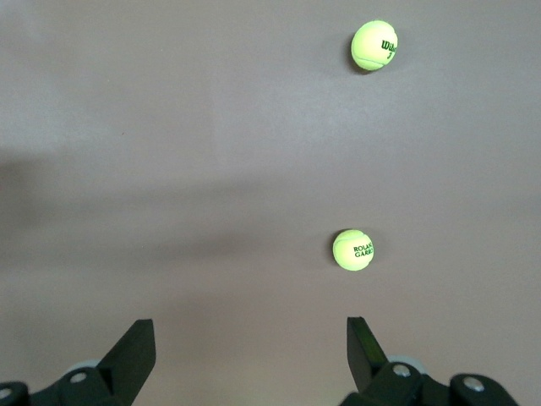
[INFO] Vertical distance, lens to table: 22.1 in
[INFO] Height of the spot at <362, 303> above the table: 0.0 in
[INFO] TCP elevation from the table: 16.3 in
